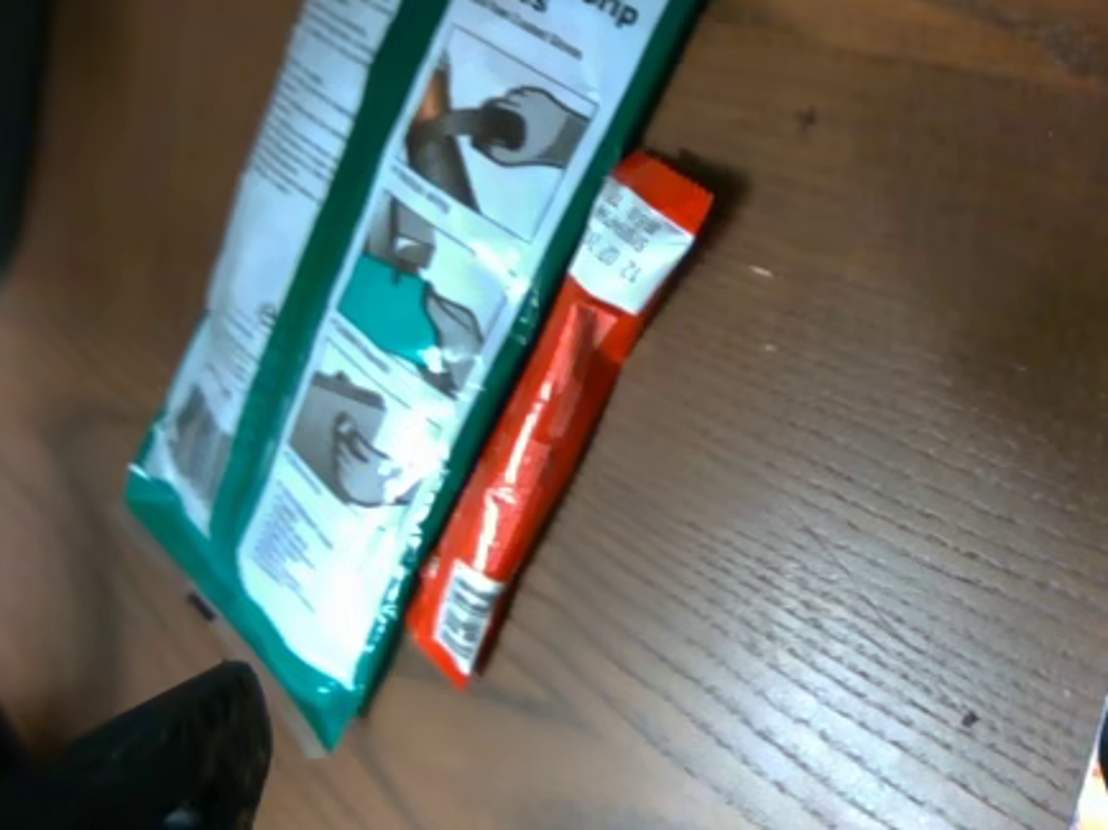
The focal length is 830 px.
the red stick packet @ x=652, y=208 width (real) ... 2 centimetres
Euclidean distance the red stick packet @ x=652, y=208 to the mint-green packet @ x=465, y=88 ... 6 centimetres
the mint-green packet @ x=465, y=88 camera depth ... 22 centimetres
